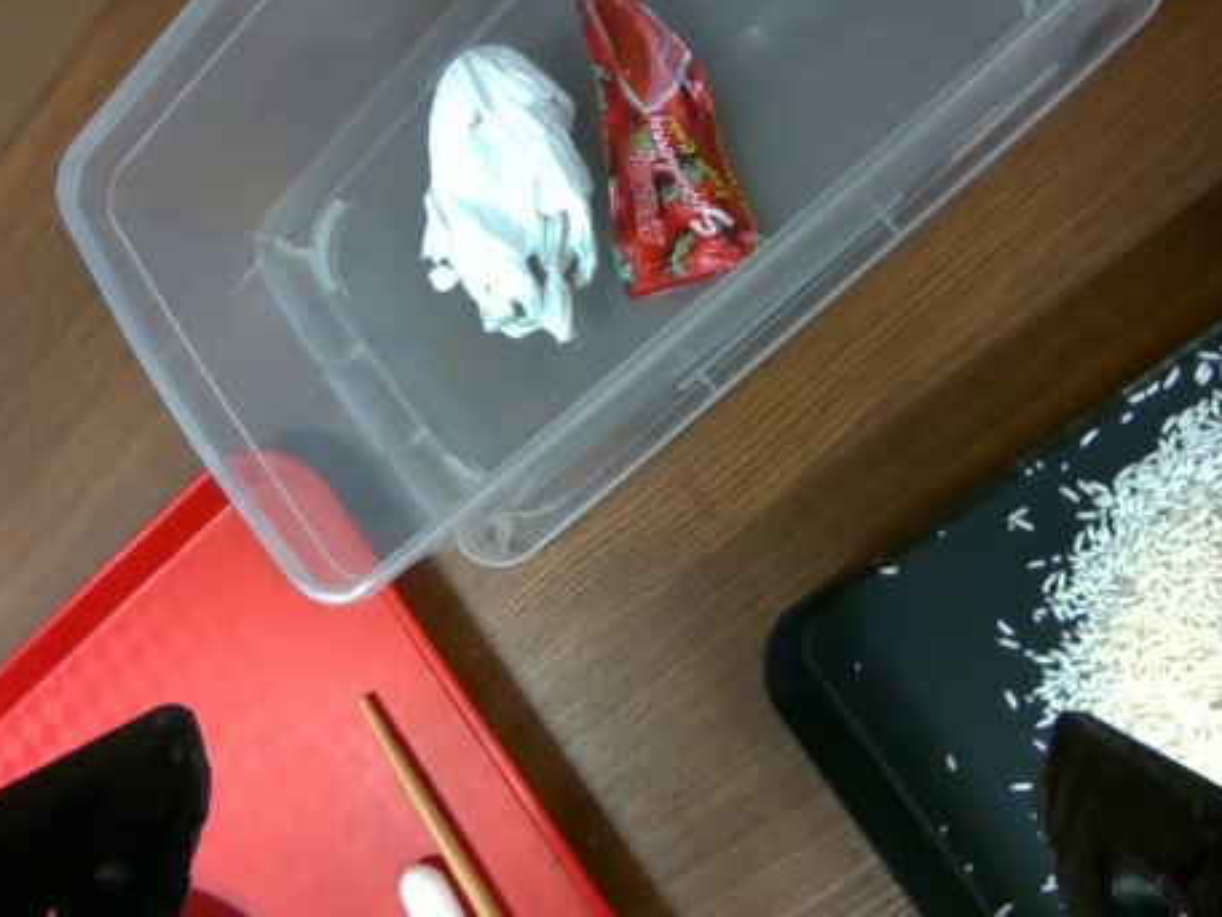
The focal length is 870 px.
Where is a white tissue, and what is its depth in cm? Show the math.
Pixel: (513, 183)
Edges: (504, 332), (521, 54)
Span in pixels = √((521 - 504)² + (332 - 54)²) = 279 px
Physical span ≈ 10.1 cm
Distance from the camera = focal length · physical span / span in pixels = 870 · 10.1 / 279 = 31.5 cm
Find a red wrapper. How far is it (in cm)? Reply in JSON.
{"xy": [687, 231], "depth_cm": 30.2}
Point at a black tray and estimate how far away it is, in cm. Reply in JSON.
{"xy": [888, 666], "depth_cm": 30.6}
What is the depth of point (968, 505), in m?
0.296
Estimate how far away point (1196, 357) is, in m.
0.277
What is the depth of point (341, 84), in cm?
33.5
